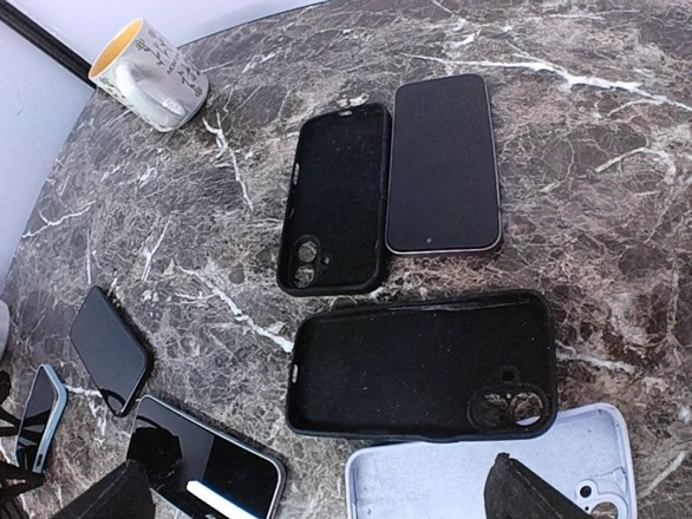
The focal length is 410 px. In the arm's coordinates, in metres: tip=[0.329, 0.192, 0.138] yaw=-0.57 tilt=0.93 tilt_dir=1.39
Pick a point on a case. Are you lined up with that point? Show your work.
Case: at (459, 368)
Where the gripper would land if lowered vertically: (425, 460)
Offset right in the image ≈ 0.022 m
Offset up in the image ≈ 0.046 m
Image right, in the arm's axes = (cos(yaw), sin(yaw)) = (cos(-0.57), sin(-0.57)) = (0.842, -0.540)
Image up, in the arm's axes = (-sin(yaw), cos(yaw)) = (0.540, 0.842)
Move = offset right × image right + offset up × image up = 0.022 × (0.842, -0.540) + 0.046 × (0.540, 0.842) = (0.043, 0.027) m
Target = tip + move = (0.329, 0.192) + (0.043, 0.027) = (0.372, 0.219) m
Length of the move = √(0.043² + 0.027²) = 0.051 m
Lined up (within 0.02 m)? 0.051 ≥ 0.02, so no
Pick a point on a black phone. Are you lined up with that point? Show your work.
Black phone: at (115, 359)
Where the gripper would land if lowered vertically: (425, 460)
Offset right in the image ≈ -0.278 m
Offset up in the image ≈ 0.077 m
Image right, in the arm's axes = (cos(yaw), sin(yaw)) = (cos(-0.57), sin(-0.57)) = (0.842, -0.540)
Image up, in the arm's axes = (-sin(yaw), cos(yaw)) = (0.540, 0.842)
Move = offset right × image right + offset up × image up = -0.278 × (0.842, -0.540) + 0.077 × (0.540, 0.842) = (-0.192, 0.215) m
Target = tip + move = (0.329, 0.192) + (-0.192, 0.215) = (0.137, 0.407) m
Length of the move = √((-0.192)² + 0.215²) = 0.288 m
Lined up (within 0.02 m)? 0.288 ≥ 0.02, so no
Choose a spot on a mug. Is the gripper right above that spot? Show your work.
Mug: at (144, 71)
Where the gripper would land if lowered vertically: (425, 460)
Offset right in the image ≈ -0.216 m
Offset up in the image ≈ 0.343 m
Image right, in the arm's axes = (cos(yaw), sin(yaw)) = (cos(-0.57), sin(-0.57)) = (0.842, -0.540)
Image up, in the arm's axes = (-sin(yaw), cos(yaw)) = (0.540, 0.842)
Move = offset right × image right + offset up × image up = -0.216 × (0.842, -0.540) + 0.343 × (0.540, 0.842) = (0.003, 0.405) m
Target = tip + move = (0.329, 0.192) + (0.003, 0.405) = (0.332, 0.597) m
Length of the move = √(0.003² + 0.405²) = 0.405 m
Lined up (within 0.02 m)? 0.405 ≥ 0.02, so no
